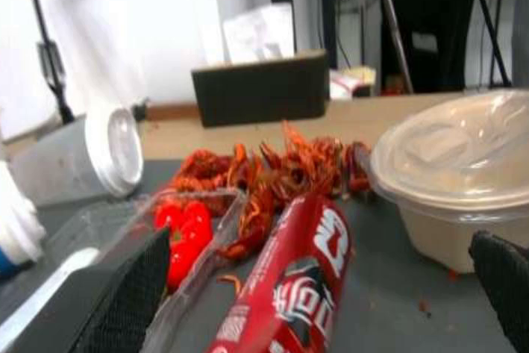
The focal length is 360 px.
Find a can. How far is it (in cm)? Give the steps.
Position in the image: (277, 334)
Opposite edges: (223, 321), (327, 346)
Size in the image = sqrt((327 - 223)**2 + (346 - 321)**2) = 107 px
Physical size ~ 5.5 cm
Depth = focal length * physical size / size in the image = 360 * 5.5 / 107 = 18.5 cm
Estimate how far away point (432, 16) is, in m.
2.204
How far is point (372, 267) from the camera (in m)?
0.286
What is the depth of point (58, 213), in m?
0.453
